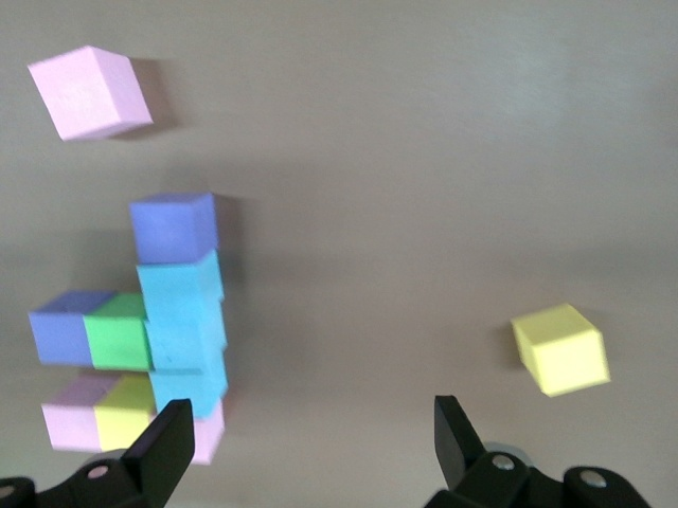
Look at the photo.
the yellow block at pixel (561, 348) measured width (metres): 0.08
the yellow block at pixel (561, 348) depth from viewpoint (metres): 0.40
